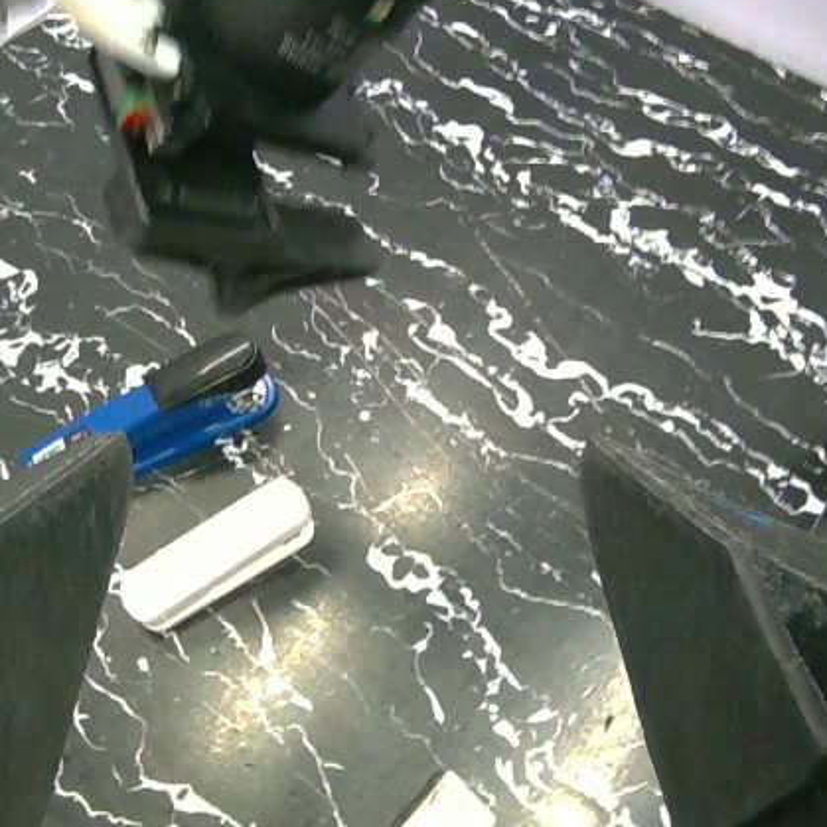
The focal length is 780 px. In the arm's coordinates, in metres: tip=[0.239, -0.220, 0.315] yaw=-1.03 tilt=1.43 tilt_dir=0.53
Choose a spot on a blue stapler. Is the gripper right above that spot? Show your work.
Blue stapler: at (210, 393)
Where the gripper would land: (322, 697)
Offset right in the image ~ -0.067 m
Offset up in the image ~ 0.150 m
Image right, in the arm's axes = (cos(yaw), sin(yaw)) = (cos(-1.03), sin(-1.03)) = (0.515, -0.857)
Image up, in the arm's axes = (-sin(yaw), cos(yaw)) = (0.857, 0.515)
Move = offset right * image right + offset up * image up = -0.067 * (0.515, -0.857) + 0.150 * (0.857, 0.515) = (0.094, 0.135) m
Goal = tip + move = (0.239, -0.220) + (0.094, 0.135) = (0.333, -0.085) m
Length of the move = sqrt(0.094**2 + 0.135**2) = 0.165 m
Lined up (within 0.02 m)? 0.165 >= 0.02, so no
